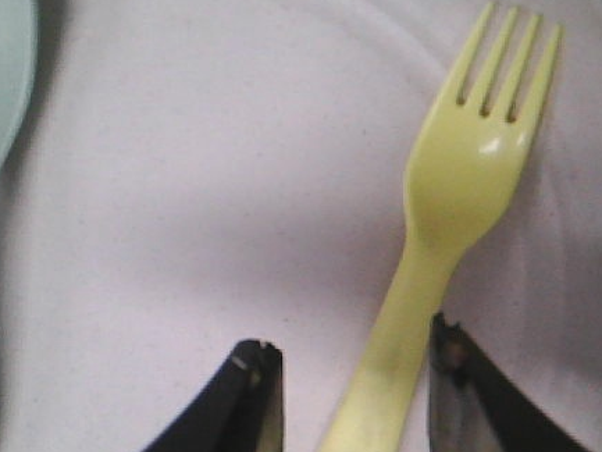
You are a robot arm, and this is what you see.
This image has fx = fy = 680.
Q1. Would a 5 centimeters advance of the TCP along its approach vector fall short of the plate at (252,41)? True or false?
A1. true

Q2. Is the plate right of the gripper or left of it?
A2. left

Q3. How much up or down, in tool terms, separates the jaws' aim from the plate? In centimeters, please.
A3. up: 4.8 centimeters

